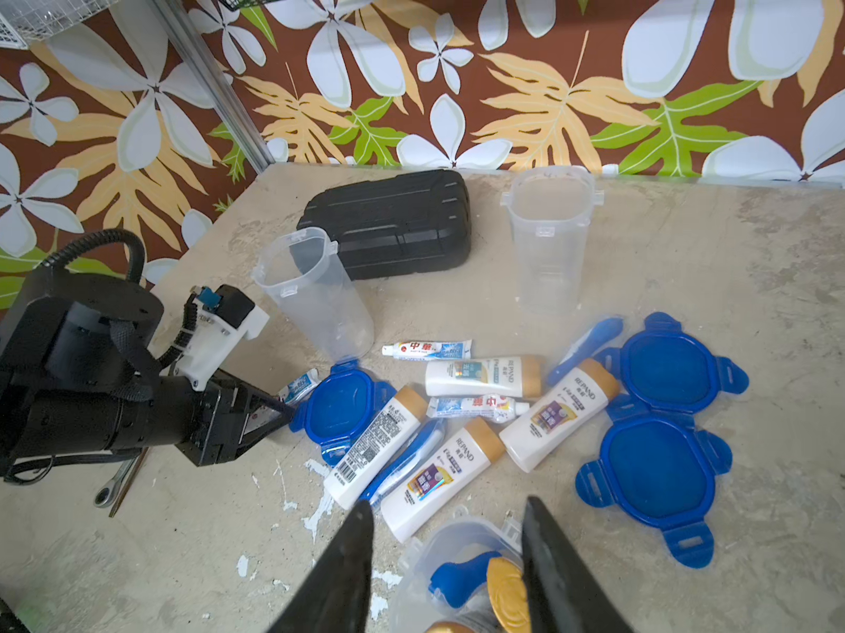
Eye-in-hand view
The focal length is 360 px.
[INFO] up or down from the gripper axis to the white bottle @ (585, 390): Down
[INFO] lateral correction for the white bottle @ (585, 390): Right
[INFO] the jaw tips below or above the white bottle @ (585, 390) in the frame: Below
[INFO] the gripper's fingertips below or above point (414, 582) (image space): Above
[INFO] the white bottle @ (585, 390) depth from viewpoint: 0.333 meters
